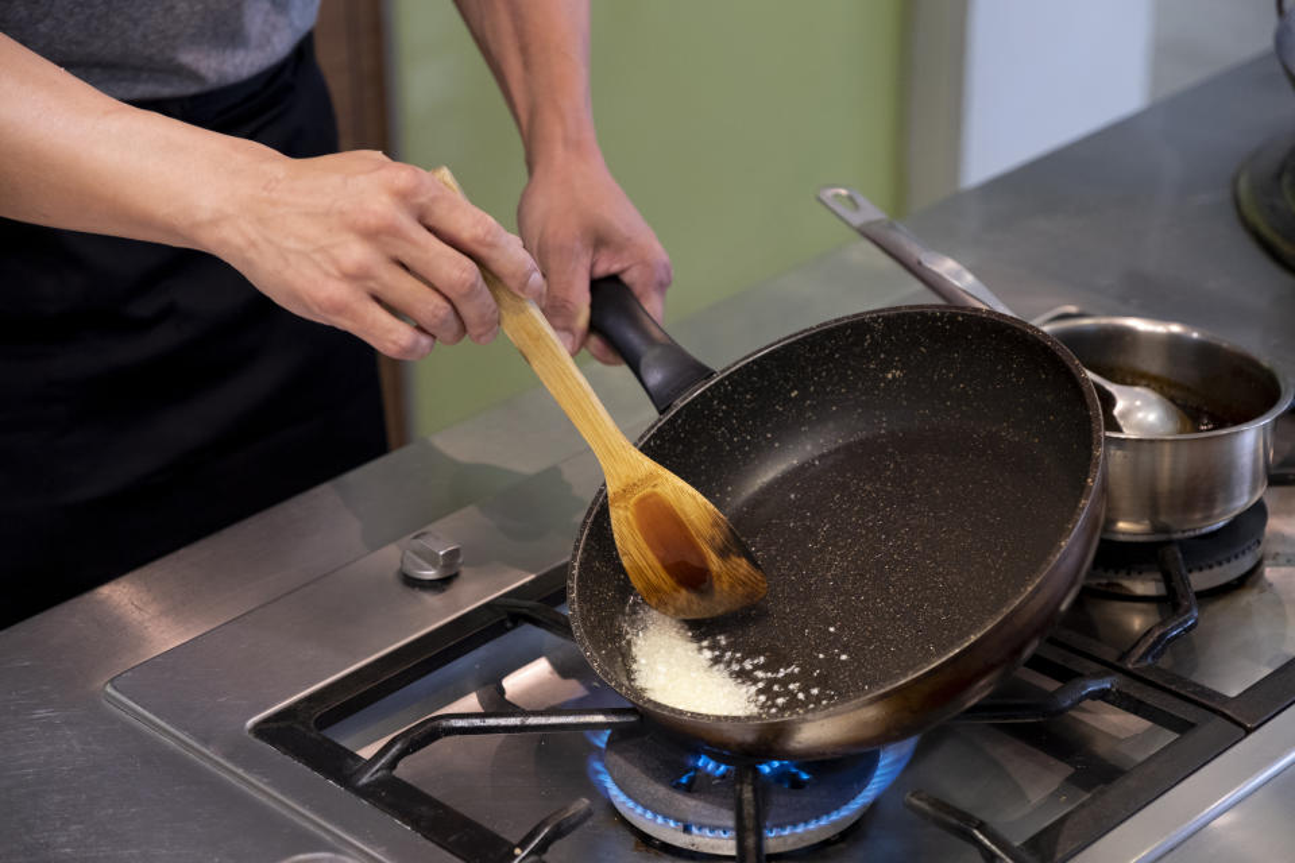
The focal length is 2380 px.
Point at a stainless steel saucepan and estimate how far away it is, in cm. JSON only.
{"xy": [1193, 459], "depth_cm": 122.6}
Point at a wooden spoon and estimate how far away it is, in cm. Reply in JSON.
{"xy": [638, 487], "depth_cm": 122.6}
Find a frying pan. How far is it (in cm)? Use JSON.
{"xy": [862, 514], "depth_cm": 125.9}
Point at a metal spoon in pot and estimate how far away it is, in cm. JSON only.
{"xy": [975, 294], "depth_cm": 133.7}
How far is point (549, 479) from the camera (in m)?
1.441
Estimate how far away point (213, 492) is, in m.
1.639
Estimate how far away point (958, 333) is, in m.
1.282
